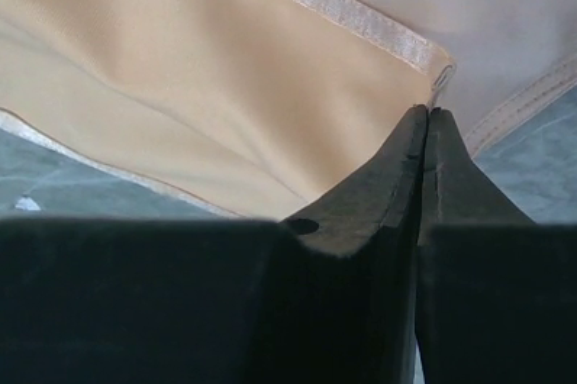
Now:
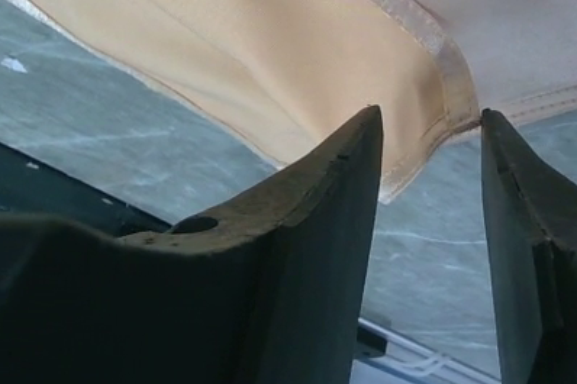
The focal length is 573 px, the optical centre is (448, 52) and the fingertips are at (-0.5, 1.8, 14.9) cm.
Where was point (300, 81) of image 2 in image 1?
[288, 132]
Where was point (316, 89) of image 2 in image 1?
[306, 135]
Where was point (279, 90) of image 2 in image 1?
[268, 149]
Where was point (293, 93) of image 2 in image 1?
[282, 149]
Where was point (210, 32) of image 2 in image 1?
[193, 111]
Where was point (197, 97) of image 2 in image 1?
[200, 189]
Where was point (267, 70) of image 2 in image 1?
[253, 131]
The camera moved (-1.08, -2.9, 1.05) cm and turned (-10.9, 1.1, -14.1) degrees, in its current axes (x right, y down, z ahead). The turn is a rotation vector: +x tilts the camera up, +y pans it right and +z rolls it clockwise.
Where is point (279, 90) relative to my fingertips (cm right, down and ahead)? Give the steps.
Same point in image 1: (268, 149)
Lens distortion: small
Without the rotation = (268, 149) rotated by (10.9, -1.1, 14.1) degrees = (252, -8)
Parallax in y = -8 − 90 = -98 px
Pixels from centre = -8 − 52 = -60 px
Depth = (focal length × move down − pixels from centre × move ahead) / parallax = (573 × (-2.9) − (-60) × 1.05) / (-98) = (-1661.7 − (-63)) / (-98) = -1598.7 / (-98) = 16.3 cm
Right of the camera = (x − centre x) × depth / focal length = (279 − 448) × 16.3 / 573 = -4.8 cm
Down from the camera = (y − centre y) × depth / focal length = (90 − 52) × 16.3 / 573 = 1.1 cm
From the fingertips = (right, down, depth) − fingertips = (-4.8, 1.1, 16.3) − (-0.5, 1.8, 14.9) = (-4.3, -0.7, 1.4) cm
Between the fingers? maybe
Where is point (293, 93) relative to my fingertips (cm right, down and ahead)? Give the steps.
Same point in image 1: (282, 149)
Lens distortion: small
Without the rotation = (282, 149) rotated by (10.9, -1.1, 14.1) degrees = (266, -4)
Parallax in y = -4 − 93 = -97 px
Pixels from centre = -4 − 52 = -56 px
Depth = (focal length × move down − pixels from centre × move ahead) / parallax = (573 × (-2.9) − (-56) × 1.05) / (-97) = (-1661.7 − (-58.8)) / (-97) = -1602.9 / (-97) = 16.5 cm
Right of the camera = (x − centre x) × depth / focal length = (293 − 448) × 16.5 / 573 = -4.5 cm
Down from the camera = (y − centre y) × depth / focal length = (93 − 52) × 16.5 / 573 = 1.2 cm
From the fingertips = (right, down, depth) − fingertips = (-4.5, 1.2, 16.5) − (-0.5, 1.8, 14.9) = (-4.0, -0.6, 1.6) cm
Between the fingers? maybe
